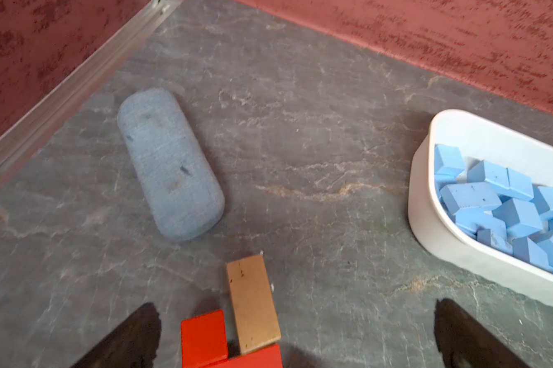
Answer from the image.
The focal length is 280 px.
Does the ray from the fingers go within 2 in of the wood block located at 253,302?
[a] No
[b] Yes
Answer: a
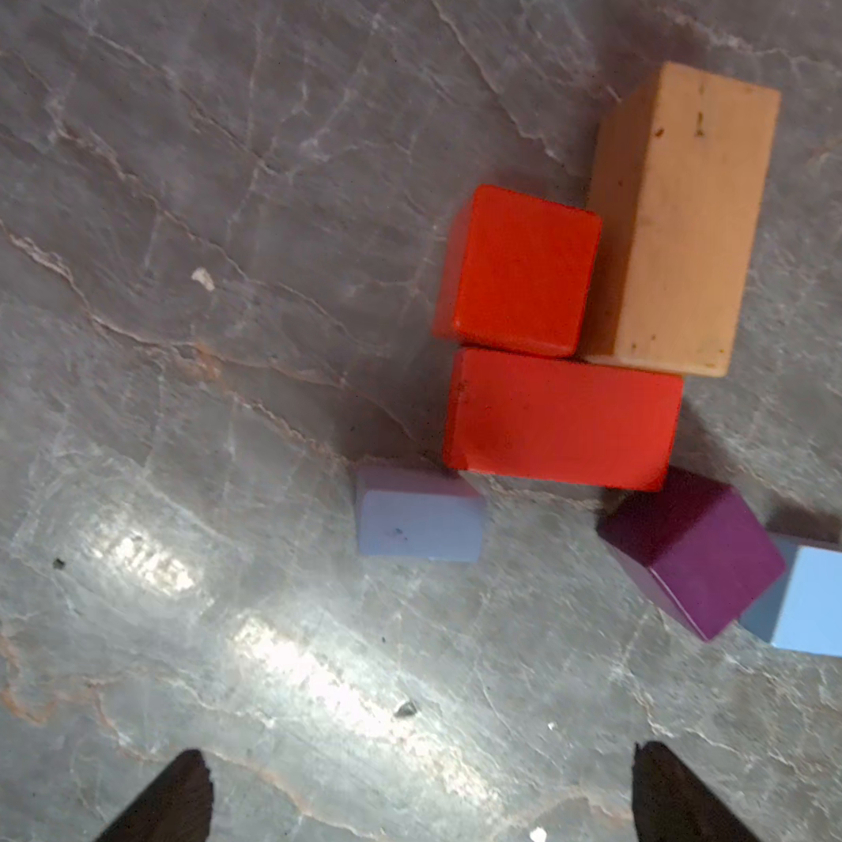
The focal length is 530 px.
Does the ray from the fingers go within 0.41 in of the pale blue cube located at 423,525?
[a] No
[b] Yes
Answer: a
